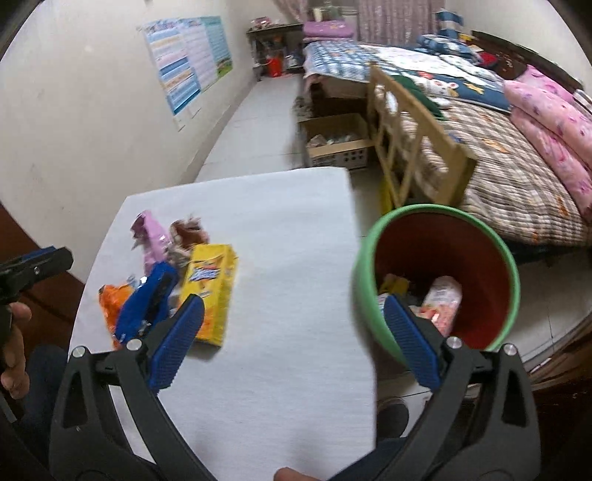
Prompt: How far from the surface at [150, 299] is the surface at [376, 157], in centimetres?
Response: approx. 106.3 centimeters

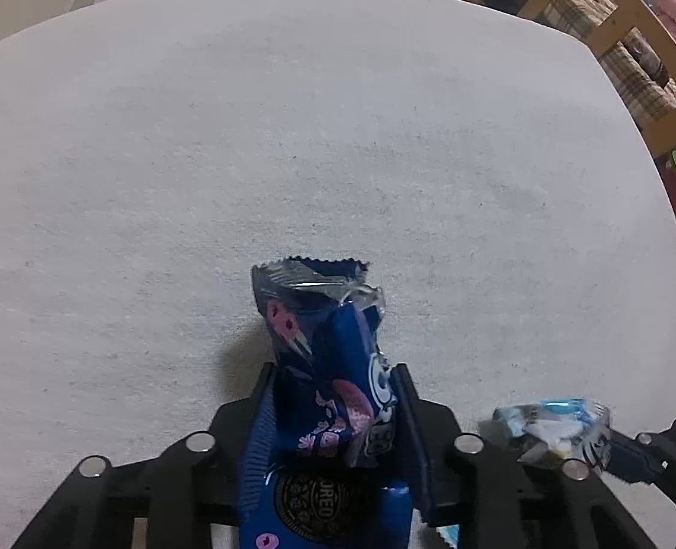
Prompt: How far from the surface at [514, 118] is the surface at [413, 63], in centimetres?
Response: approx. 6.9 centimeters

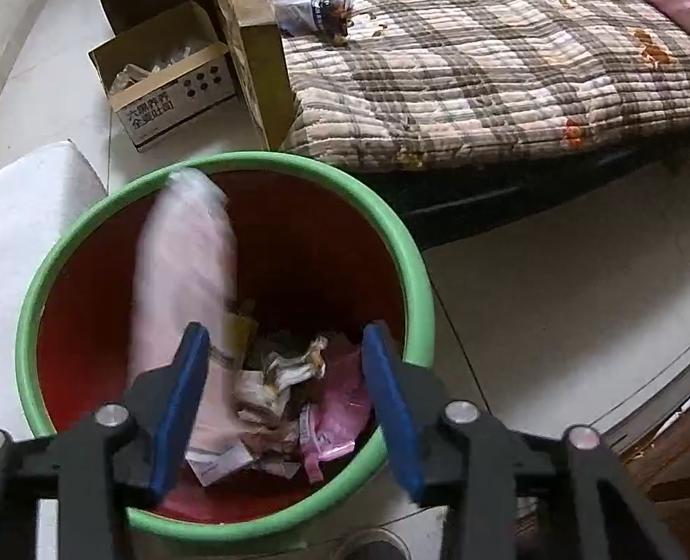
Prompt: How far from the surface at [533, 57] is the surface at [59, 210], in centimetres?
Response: approx. 52.0 centimeters

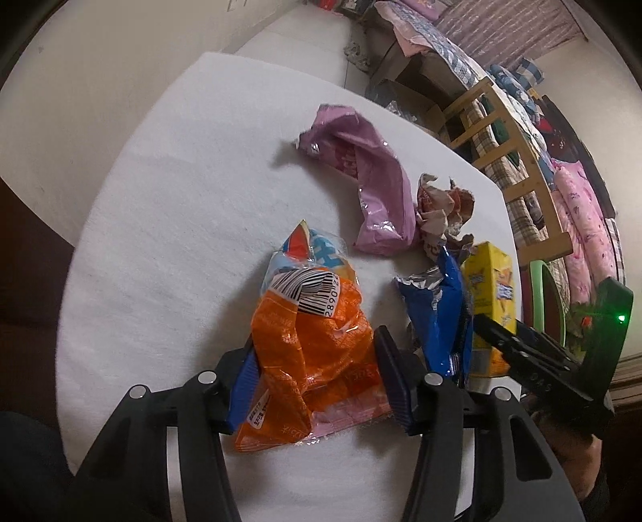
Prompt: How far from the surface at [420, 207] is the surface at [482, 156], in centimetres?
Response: approx. 70.0 centimeters

